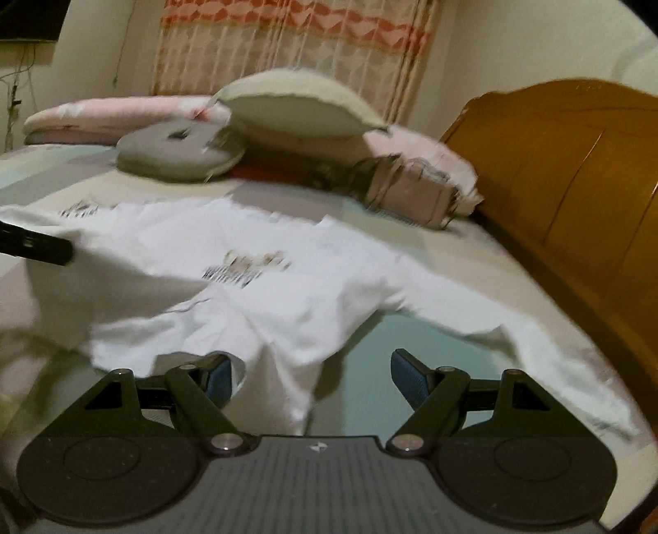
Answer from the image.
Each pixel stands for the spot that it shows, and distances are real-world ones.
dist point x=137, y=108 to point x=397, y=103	203.5 cm
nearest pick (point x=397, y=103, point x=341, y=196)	point x=341, y=196
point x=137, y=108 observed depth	77.0 cm
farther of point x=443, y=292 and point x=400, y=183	point x=400, y=183
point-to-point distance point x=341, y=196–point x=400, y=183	15.2 cm
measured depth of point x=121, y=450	4.7 cm
